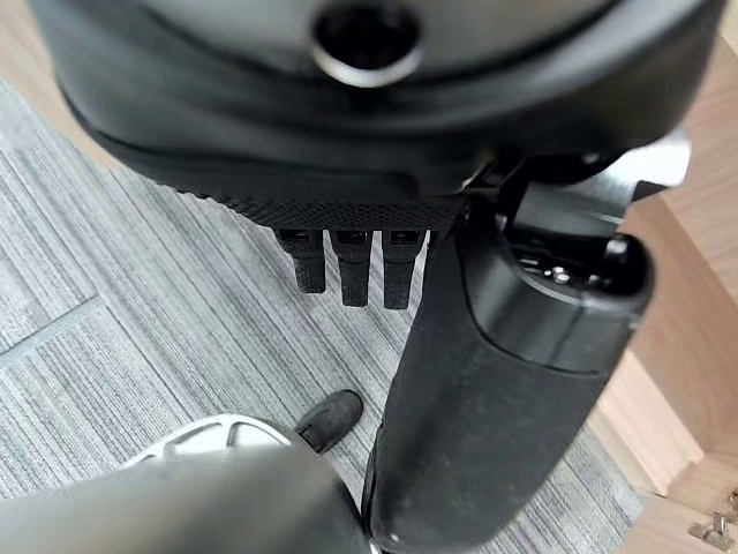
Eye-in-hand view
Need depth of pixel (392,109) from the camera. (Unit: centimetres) 4.6 centimeters
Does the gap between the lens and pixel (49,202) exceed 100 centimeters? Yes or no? No
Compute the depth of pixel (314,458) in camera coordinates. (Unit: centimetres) 12.1 centimeters
